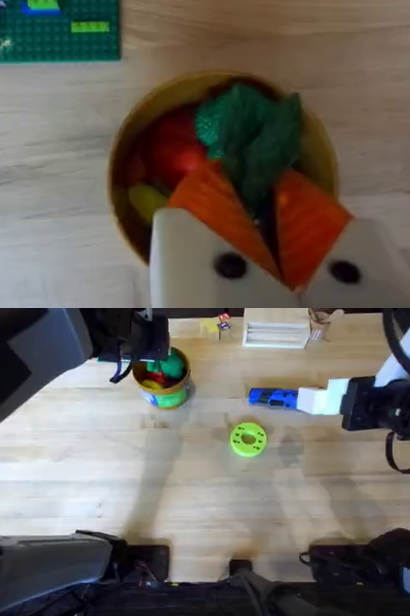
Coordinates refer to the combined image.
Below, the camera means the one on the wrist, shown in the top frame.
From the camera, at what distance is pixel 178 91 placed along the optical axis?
0.947 ft

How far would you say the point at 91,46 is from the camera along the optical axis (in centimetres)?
37.8

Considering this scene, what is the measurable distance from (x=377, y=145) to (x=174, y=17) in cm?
21.4

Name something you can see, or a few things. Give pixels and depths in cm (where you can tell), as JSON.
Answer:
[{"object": "dark-green leafy vegetable", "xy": [250, 131]}, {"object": "green brick plate", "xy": [26, 11], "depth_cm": 37.4}, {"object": "yellow-tan bucket", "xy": [126, 164], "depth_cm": 30.5}]

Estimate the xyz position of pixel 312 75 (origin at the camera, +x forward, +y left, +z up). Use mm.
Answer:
(401, -95, 70)

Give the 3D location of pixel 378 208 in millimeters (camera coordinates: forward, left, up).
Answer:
(384, -146, -47)

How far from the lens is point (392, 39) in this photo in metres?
0.416

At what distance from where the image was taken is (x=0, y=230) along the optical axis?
339 millimetres

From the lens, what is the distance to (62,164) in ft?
1.172

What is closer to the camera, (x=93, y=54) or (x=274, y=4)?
(x=93, y=54)

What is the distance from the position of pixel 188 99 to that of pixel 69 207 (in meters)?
0.144

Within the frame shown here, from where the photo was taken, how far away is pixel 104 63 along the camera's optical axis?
37.9 centimetres

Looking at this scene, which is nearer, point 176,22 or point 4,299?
point 4,299

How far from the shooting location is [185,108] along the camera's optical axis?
0.309m

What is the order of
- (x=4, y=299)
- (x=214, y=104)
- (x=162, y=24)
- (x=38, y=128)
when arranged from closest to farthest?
(x=214, y=104)
(x=4, y=299)
(x=38, y=128)
(x=162, y=24)

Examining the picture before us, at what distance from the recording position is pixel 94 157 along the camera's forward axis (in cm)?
36.2

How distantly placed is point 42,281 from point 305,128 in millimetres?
242

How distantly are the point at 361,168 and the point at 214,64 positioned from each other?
158 mm
